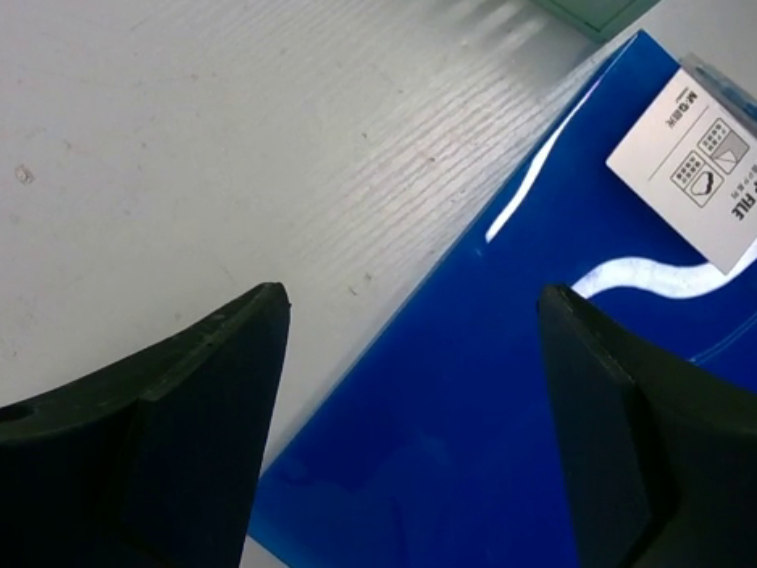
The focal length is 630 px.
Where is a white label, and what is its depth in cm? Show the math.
Location: (686, 158)
Edge pixels: (661, 217), (743, 128)
Apparent size = √((743 - 661)² + (217 - 128)²) = 121 px
True size ≈ 5.1 cm
Depth = focal length × true size / apparent size = 630 × 5.1 / 121 = 26.6 cm
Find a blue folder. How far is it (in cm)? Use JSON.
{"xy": [415, 492], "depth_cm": 23.2}
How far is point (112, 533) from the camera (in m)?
0.071
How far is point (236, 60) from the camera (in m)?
0.236
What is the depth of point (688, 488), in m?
0.063
